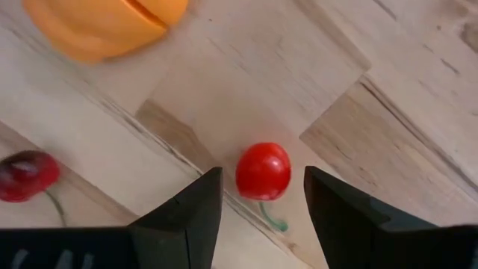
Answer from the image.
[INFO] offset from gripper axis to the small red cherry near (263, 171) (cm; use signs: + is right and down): [-0.3, -0.7]
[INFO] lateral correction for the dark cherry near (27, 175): left
